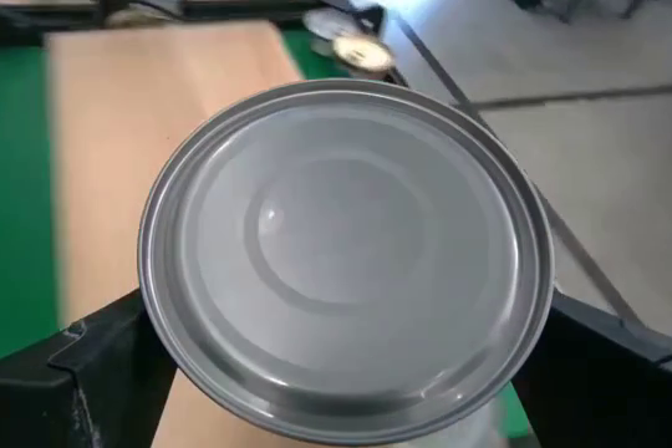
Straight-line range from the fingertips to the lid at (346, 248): 28 mm.
